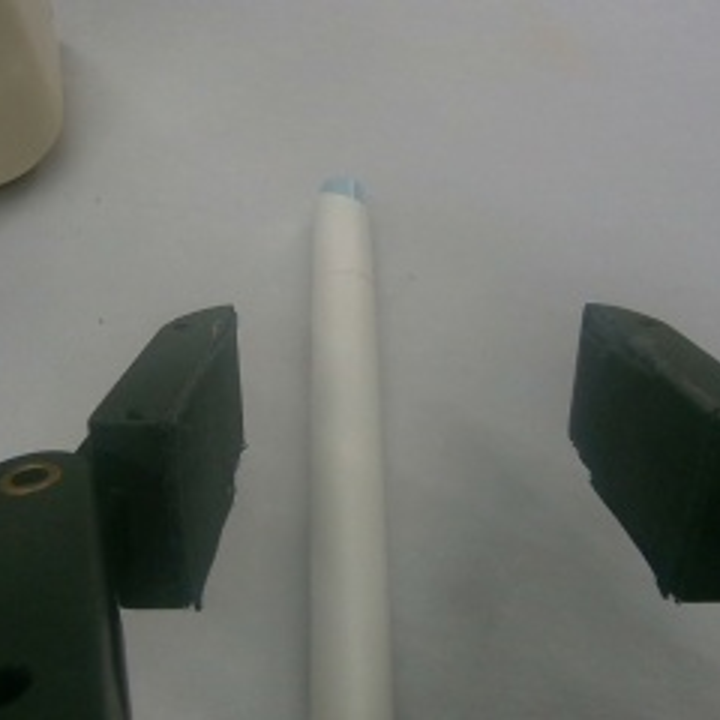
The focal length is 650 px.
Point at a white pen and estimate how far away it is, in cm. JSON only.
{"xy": [337, 529], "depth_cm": 11.1}
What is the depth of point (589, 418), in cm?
9.6
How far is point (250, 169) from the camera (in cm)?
16.0
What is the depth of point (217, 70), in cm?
17.9
